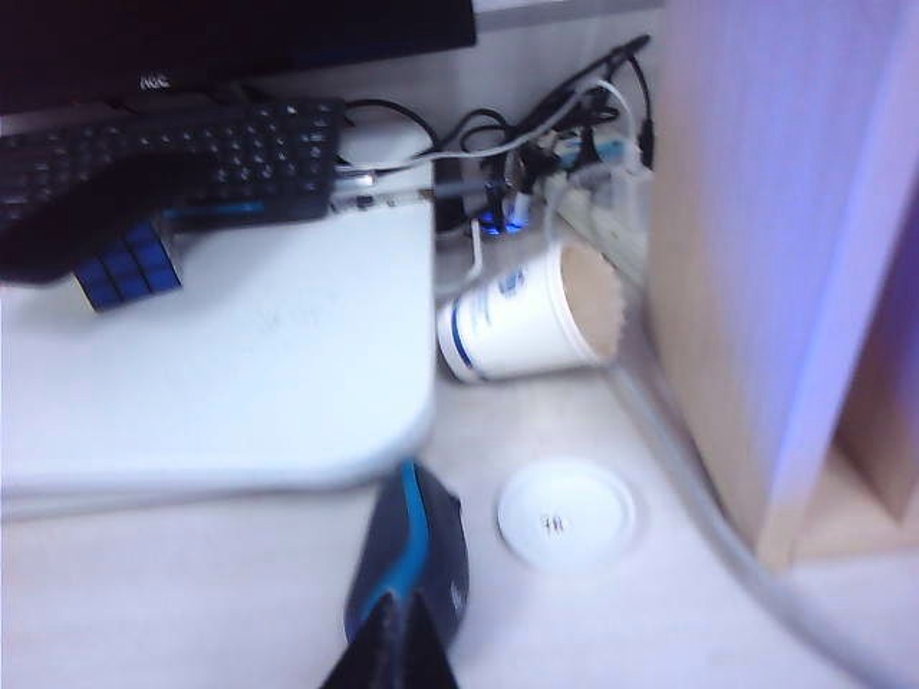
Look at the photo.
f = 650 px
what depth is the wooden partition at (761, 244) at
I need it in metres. 0.26 m
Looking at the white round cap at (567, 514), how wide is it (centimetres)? 7 cm
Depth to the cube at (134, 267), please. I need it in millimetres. 436 mm
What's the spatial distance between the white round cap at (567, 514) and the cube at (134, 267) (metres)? 0.32 m
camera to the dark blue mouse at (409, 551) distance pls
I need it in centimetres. 27 cm
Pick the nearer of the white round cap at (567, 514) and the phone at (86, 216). The white round cap
